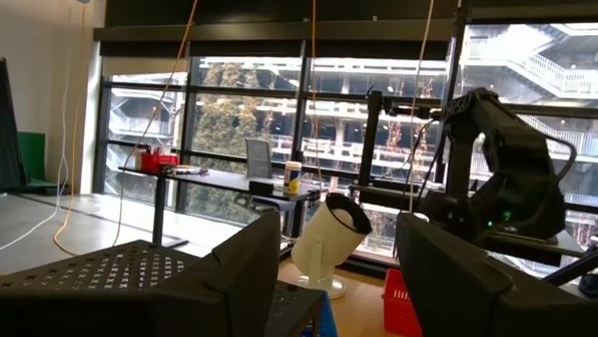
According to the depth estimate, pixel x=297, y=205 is two hundred thirty-six centimetres from the camera.
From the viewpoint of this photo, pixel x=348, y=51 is three hundred six centimetres away.
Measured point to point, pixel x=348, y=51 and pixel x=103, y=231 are two hundred ninety-eight centimetres apart.
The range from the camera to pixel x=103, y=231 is three hundred twenty-seven centimetres.
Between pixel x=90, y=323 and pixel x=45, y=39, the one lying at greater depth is pixel x=45, y=39.
